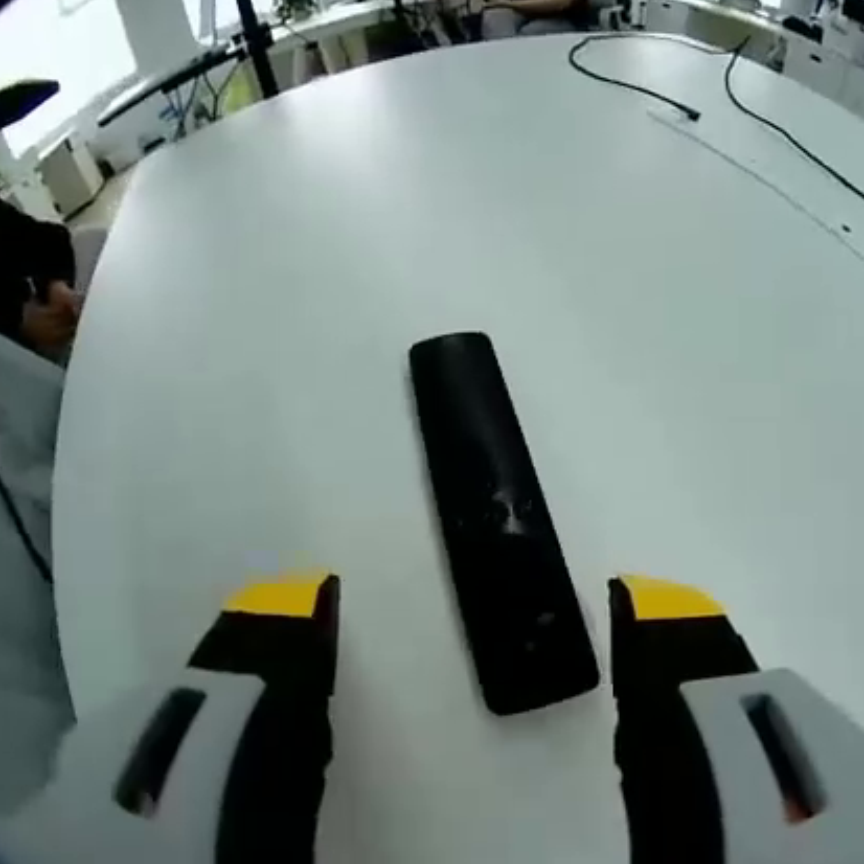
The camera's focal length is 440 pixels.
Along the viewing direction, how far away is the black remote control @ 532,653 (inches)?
4.5 in
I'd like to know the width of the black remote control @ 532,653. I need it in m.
0.037 m
